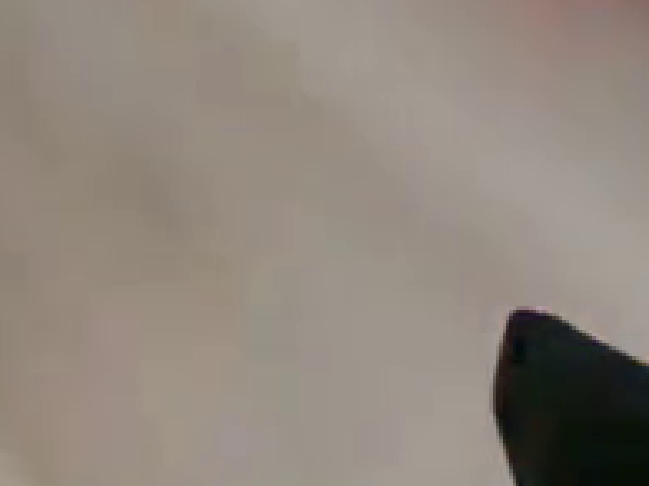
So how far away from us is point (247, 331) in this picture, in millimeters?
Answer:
~410mm
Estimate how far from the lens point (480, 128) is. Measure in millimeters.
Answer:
~433mm
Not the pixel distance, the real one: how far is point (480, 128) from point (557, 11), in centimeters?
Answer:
~6.1cm
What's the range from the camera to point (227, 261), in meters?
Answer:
~0.421m
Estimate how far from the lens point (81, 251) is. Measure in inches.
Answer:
~16.9in
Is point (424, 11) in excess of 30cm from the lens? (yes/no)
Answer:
yes
